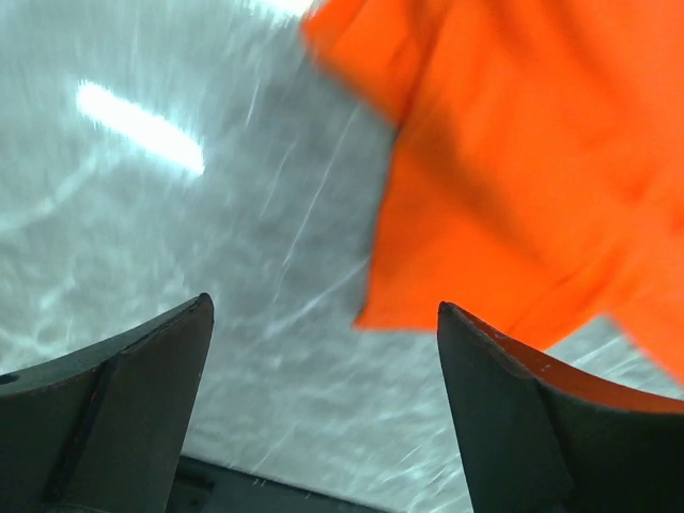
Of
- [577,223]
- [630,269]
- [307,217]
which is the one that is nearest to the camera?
[307,217]

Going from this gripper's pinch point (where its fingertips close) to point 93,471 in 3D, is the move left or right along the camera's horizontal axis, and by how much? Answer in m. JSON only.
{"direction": "left", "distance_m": 0.042}

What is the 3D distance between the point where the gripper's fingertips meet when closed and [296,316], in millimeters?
113

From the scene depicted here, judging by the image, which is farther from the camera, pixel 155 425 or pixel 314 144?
pixel 314 144

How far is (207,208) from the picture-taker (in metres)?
0.220

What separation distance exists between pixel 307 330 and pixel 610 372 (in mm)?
248

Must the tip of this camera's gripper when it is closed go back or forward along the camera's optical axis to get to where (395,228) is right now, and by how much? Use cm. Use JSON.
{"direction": "forward", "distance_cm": 8.8}

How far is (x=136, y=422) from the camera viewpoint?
3.77 inches

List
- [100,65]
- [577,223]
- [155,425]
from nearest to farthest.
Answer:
[155,425] → [100,65] → [577,223]

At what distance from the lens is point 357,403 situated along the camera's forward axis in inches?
11.81

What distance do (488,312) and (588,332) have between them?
0.092m

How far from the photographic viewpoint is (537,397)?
7.5 cm

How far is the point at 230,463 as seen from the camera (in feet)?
1.009

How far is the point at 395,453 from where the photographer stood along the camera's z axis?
1.087 ft

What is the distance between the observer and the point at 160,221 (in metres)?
0.219

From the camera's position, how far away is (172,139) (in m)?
0.202

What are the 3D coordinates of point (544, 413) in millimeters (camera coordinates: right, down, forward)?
(35, 26, 71)

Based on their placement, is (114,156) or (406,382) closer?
(114,156)

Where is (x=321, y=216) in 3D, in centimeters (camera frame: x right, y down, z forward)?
(-1.1, -2.4, 23.2)

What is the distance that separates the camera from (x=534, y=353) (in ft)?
0.318

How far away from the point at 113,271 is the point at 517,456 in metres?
0.218

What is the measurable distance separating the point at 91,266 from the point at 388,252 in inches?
6.45

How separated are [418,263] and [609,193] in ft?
0.400

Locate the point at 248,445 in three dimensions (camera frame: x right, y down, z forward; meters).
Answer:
(-0.067, 0.135, 0.302)

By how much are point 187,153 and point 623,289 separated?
0.945ft

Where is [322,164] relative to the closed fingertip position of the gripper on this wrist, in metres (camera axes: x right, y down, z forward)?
(-0.004, -0.067, 0.070)
